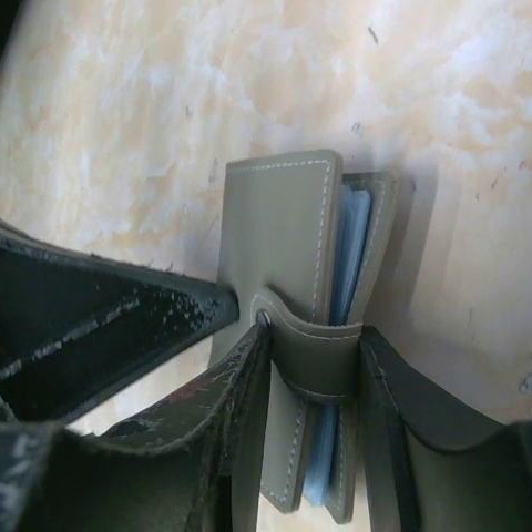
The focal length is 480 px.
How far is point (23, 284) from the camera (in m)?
0.148
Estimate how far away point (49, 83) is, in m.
0.345
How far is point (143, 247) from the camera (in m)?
0.246
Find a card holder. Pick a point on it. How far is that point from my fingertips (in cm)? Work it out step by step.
Where the fingertips would meet: pixel (317, 335), depth: about 14.9 cm
Card holder: pixel (283, 188), depth: about 15.1 cm
Ahead = object depth - fingertip depth = 15.1 - 14.9 = 0.2 cm
Right of the fingertips: about -1.1 cm
Down from the fingertips: about -4.6 cm
Distance = sqrt(ahead^2 + right^2 + down^2) = sqrt(0.2^2 + (-1.1)^2 + (-4.6)^2) = 4.7 cm
